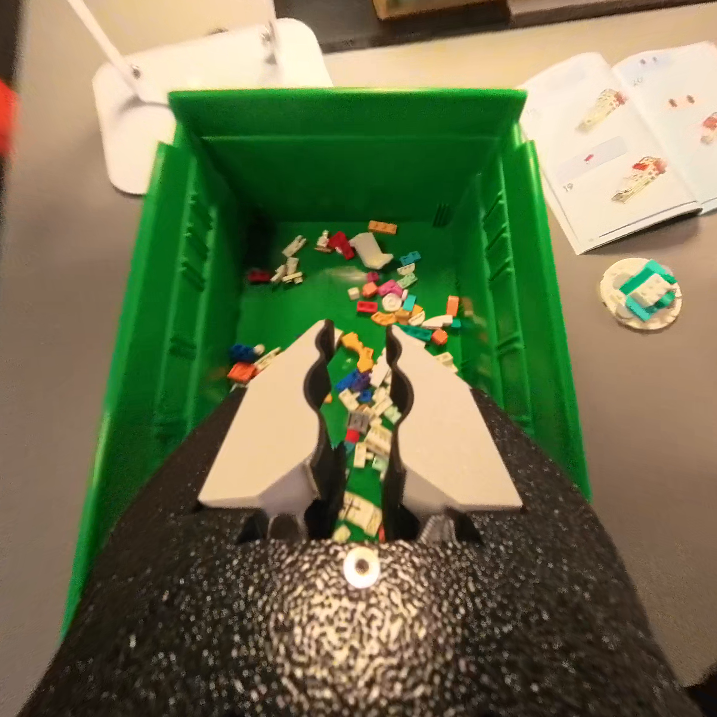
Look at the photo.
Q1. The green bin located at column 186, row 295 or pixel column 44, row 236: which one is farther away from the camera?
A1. I'd go with pixel column 44, row 236.

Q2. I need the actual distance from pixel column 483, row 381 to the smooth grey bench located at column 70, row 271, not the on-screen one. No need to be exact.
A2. They're about 35 cm apart.

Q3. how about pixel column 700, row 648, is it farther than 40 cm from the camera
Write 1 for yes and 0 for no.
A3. 0

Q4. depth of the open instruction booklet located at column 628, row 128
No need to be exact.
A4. I'd say 26 cm.

